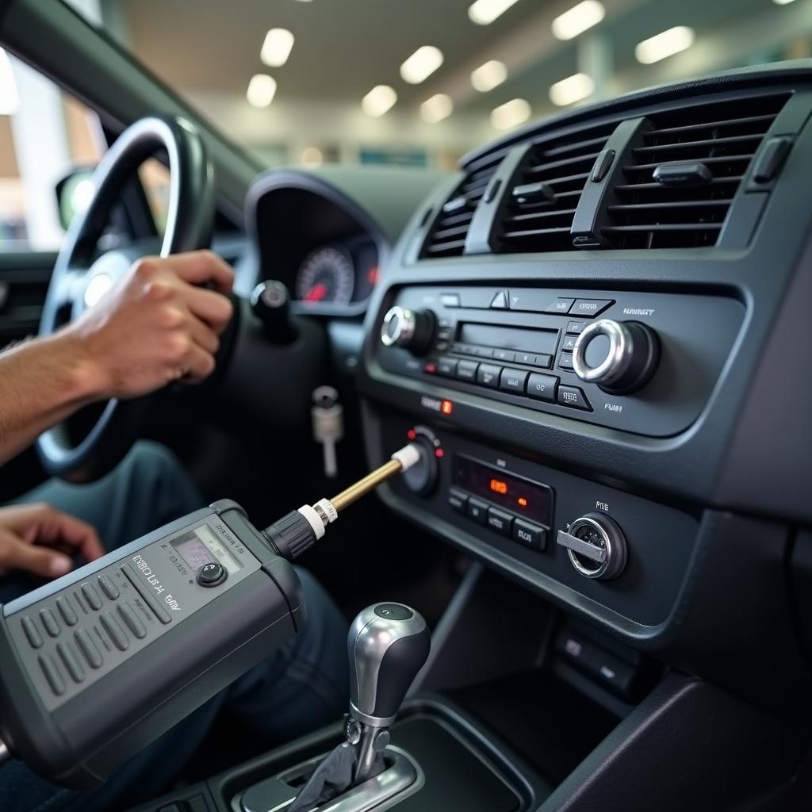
- the gauge dial seen at (327,277) depth: 48.6 inches
- the gauge dial seen at (327,277) width: 3.2 inches
- Euclidean the center air vent seen at (687,174)–the gear shift lever seen at (381,674): 13.7 inches
- the steering wheel seen at (111,266) / the gauge dial seen at (327,277) distance: 13.1 inches
- true length of the steering wheel seen at (111,266): 12.7 inches
